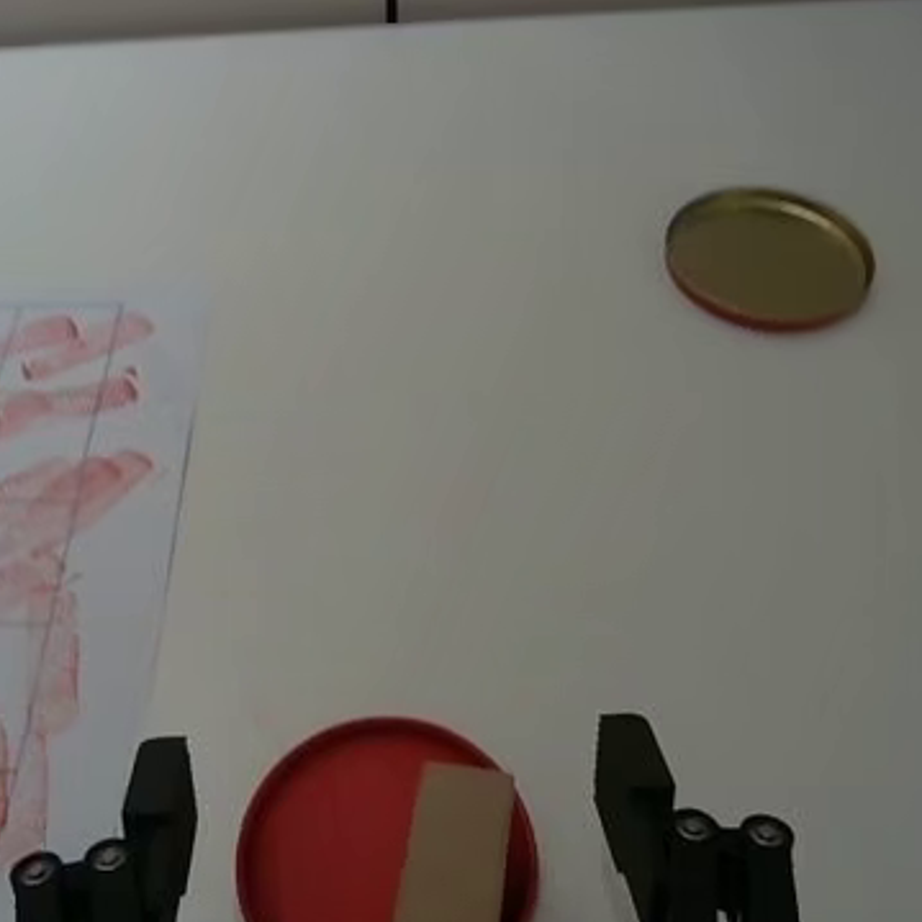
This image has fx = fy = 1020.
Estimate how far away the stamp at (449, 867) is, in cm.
18.7
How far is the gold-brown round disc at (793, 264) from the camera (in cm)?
32.4
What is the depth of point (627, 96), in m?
0.39
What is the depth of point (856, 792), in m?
0.23
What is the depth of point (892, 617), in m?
0.26
